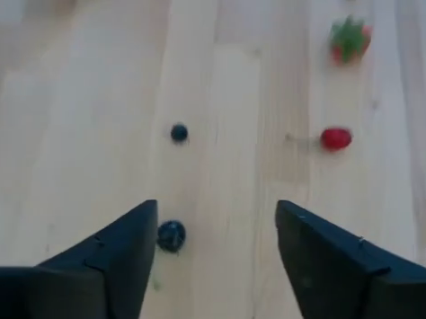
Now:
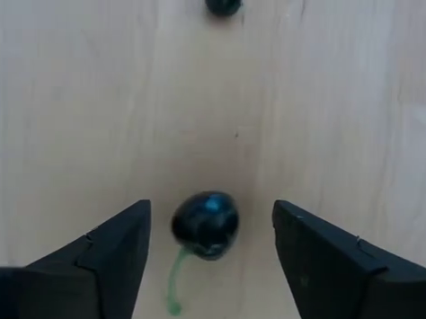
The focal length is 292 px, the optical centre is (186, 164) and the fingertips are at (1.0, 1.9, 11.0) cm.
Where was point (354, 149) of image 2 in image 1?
[242, 200]
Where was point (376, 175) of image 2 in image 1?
[253, 213]
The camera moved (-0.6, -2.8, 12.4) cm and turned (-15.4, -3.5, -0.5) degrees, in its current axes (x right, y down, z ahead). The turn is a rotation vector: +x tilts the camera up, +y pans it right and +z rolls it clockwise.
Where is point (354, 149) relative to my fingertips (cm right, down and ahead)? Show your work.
Same point in image 1: (242, 200)
Lens distortion: small
Without the rotation = (242, 200) rotated by (15.4, 3.5, 0.5) degrees = (261, 122)
Disparity in x = 261 - 354 = -93 px
Pixels from centre = 261 - 186 = 75 px
Depth = (focal length · move right - pixels from centre · move ahead) / disparity = (292 · (-0.6) - 75 · 12.4) / (-93) = (-175.2 - 930) / (-93) = -1105.2 / (-93) = 11.9 cm
Right of the camera = (x - centre x) · depth / focal length = (354 - 186) · 11.9 / 292 = 6.8 cm
Down from the camera = (y - centre y) · depth / focal length = (149 - 164) · 11.9 / 292 = -0.6 cm
From the fingertips = (right, down, depth) - fingertips = (6.8, -0.6, 11.9) - (1.0, 1.9, 11.0) = (5.8, -2.5, 0.9) cm
Between the fingers? no
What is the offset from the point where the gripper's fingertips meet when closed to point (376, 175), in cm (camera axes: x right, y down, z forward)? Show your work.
Same point in image 1: (253, 213)
Lens distortion: small
Without the rotation = (253, 213) rotated by (15.4, 3.5, 0.5) degrees = (271, 135)
Disparity in x = 271 - 376 = -105 px
Pixels from centre = 271 - 186 = 85 px
Depth = (focal length · move right - pixels from centre · move ahead) / disparity = (292 · (-0.6) - 85 · 12.4) / (-105) = (-175.2 - 1054) / (-105) = -1229.2 / (-105) = 11.7 cm
Right of the camera = (x - centre x) · depth / focal length = (376 - 186) · 11.7 / 292 = 7.6 cm
Down from the camera = (y - centre y) · depth / focal length = (175 - 164) · 11.7 / 292 = 0.4 cm
From the fingertips = (right, down, depth) - fingertips = (7.6, 0.4, 11.7) - (1.0, 1.9, 11.0) = (6.6, -1.5, 0.7) cm
Between the fingers? no
